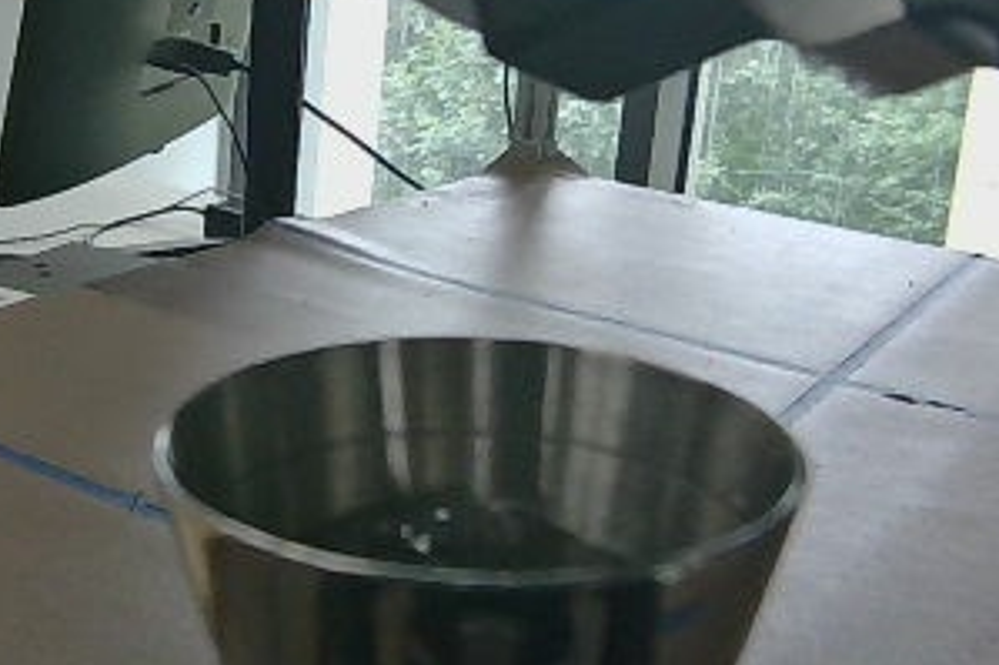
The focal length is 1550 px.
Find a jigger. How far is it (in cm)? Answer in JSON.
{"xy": [476, 646], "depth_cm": 9.8}
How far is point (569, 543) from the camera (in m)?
0.14
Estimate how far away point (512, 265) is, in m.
1.06
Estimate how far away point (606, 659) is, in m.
0.10
